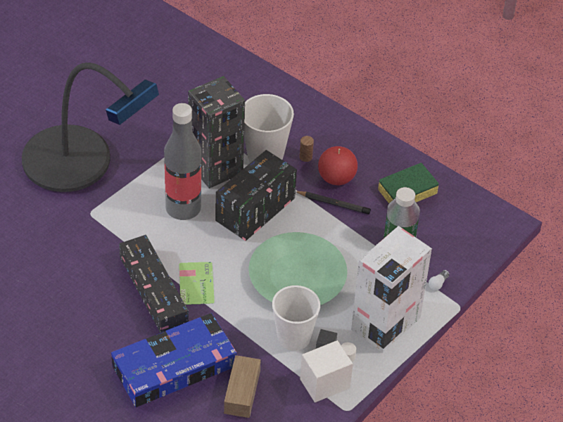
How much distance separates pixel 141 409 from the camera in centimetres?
253.5

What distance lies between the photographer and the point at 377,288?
2527 millimetres

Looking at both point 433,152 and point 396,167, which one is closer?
point 396,167

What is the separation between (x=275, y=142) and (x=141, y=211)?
0.253 meters

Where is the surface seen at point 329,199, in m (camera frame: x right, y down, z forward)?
(0.080, -0.020, 2.817)

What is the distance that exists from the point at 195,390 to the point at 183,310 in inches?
5.23

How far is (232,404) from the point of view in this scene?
2.512 m

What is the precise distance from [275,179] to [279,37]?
140.3 cm

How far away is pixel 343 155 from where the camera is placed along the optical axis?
2.816 metres

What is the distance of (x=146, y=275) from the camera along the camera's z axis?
2.658m

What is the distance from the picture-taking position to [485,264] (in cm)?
274.9

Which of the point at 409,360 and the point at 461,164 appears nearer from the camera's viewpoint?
the point at 409,360

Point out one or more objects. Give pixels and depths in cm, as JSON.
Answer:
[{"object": "box", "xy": [173, 359], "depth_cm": 255.2}, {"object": "sponge", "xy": [409, 180], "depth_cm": 283.0}]

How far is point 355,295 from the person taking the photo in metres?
2.580

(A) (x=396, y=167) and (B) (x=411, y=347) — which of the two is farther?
(A) (x=396, y=167)

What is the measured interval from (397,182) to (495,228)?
0.181 m

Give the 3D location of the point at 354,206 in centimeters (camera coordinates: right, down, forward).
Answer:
(12.2, -0.8, 280.8)

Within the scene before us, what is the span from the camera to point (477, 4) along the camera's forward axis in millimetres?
4214
